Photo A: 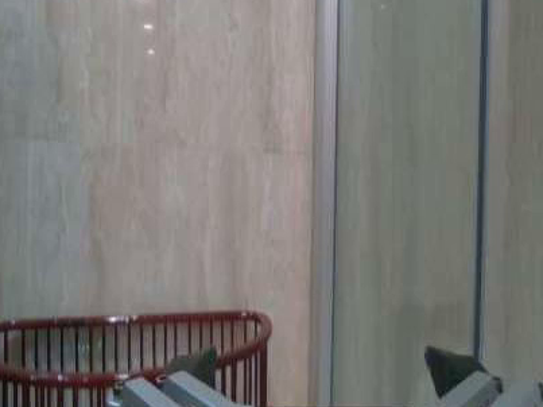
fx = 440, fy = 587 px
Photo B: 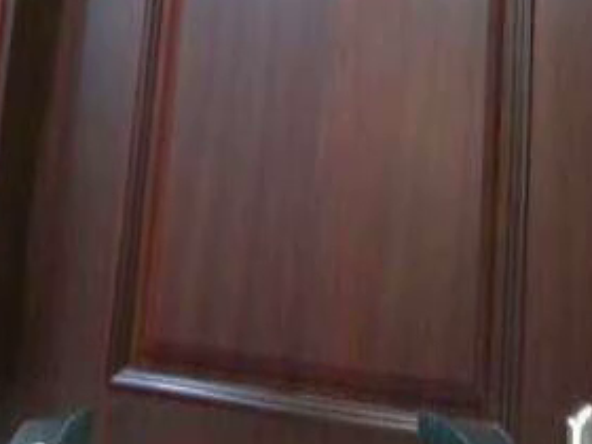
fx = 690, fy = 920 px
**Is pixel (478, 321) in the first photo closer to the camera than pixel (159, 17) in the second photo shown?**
Yep

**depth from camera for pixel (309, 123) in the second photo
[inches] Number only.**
31.6

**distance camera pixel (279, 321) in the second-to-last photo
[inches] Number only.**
29.4

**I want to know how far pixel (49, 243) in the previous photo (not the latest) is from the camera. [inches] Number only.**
26.3

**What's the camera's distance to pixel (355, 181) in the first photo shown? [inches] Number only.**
26.4

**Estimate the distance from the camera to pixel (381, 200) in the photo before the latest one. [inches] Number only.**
23.3

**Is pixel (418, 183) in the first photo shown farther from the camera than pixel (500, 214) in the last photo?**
Nope

